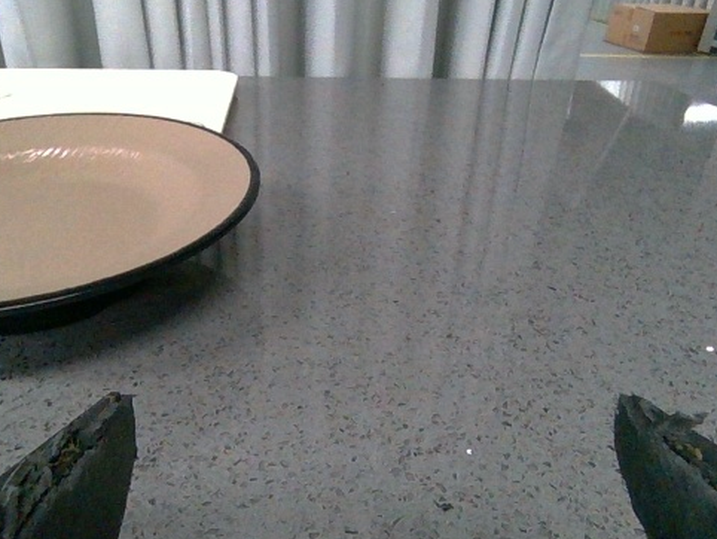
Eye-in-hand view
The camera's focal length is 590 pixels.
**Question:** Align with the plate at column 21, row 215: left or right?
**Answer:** Left.

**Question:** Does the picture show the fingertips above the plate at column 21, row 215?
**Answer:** No.

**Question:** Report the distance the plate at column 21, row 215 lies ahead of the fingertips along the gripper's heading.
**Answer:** 20.6 cm.

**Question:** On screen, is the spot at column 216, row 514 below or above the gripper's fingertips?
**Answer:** Below.

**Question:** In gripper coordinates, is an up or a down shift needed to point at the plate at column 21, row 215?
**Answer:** Down.

